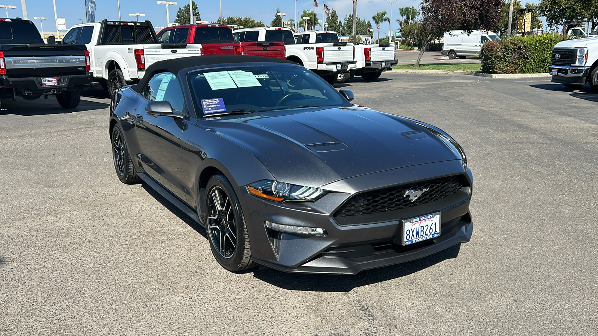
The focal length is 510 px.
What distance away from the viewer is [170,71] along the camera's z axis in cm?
501

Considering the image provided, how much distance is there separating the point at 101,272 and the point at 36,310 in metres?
0.61

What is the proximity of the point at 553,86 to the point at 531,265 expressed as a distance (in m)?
15.6

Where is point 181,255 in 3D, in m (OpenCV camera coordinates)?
(-0.95, 0.71, 4.12)

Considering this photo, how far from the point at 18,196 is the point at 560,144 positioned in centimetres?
774

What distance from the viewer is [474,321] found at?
3.11m

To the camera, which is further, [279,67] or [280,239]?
[279,67]

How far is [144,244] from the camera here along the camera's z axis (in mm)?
4371

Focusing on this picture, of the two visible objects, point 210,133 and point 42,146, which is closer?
point 210,133

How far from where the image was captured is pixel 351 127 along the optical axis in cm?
406

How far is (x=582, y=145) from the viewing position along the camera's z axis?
26.4 ft

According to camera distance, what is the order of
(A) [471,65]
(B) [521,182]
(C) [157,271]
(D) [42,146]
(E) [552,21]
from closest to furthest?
(C) [157,271], (B) [521,182], (D) [42,146], (A) [471,65], (E) [552,21]

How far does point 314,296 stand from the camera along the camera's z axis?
3.45m

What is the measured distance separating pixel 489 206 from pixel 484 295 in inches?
78.5

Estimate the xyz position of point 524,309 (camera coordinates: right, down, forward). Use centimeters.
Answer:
(143, 90, 324)

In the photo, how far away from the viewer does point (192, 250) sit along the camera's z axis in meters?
4.21

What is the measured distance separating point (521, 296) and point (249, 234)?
1858mm

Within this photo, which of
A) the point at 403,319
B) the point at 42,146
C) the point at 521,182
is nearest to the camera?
the point at 403,319

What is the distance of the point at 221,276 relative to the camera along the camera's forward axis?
3.74 meters

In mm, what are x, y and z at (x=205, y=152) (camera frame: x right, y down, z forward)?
(-703, -114, 3854)

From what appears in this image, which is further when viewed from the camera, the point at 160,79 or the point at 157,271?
the point at 160,79

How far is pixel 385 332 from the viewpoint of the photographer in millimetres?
3016

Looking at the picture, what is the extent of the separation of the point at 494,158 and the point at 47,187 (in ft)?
19.4
